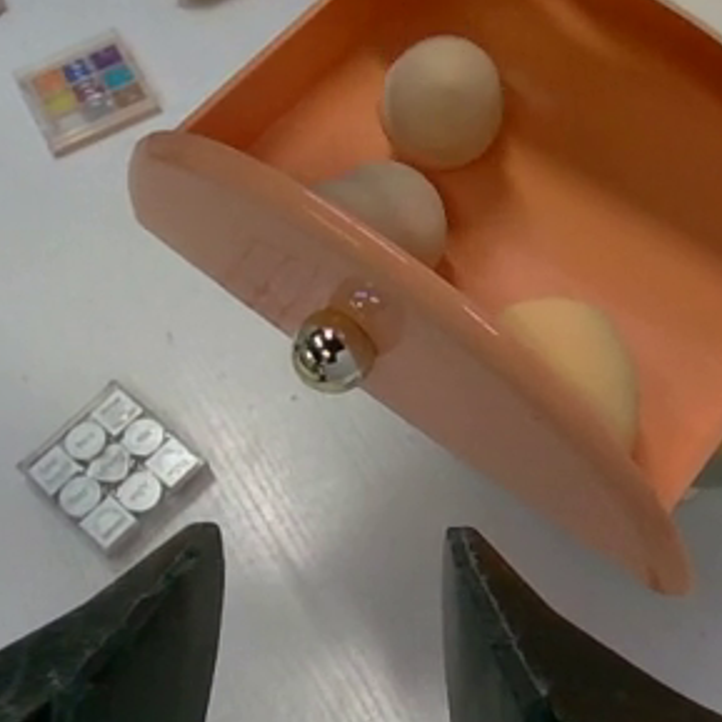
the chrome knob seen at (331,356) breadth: 0.022 meters.
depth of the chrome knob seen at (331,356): 0.260 meters.
